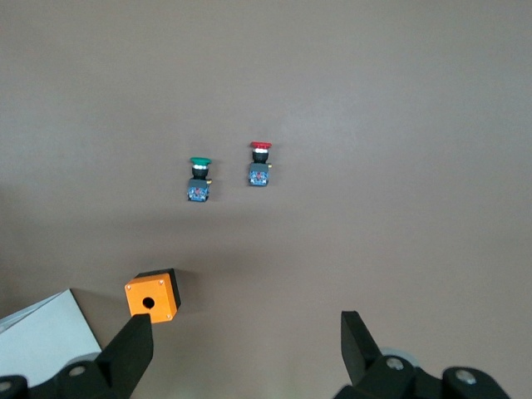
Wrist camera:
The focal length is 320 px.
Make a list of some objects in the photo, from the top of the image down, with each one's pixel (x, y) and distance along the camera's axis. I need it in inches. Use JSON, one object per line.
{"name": "small toy figure", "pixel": [258, 174], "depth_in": 22.7}
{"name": "small toy figure", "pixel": [199, 186], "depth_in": 22.8}
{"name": "orange and black box", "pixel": [155, 293], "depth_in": 22.3}
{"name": "white box", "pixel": [38, 340], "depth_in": 20.0}

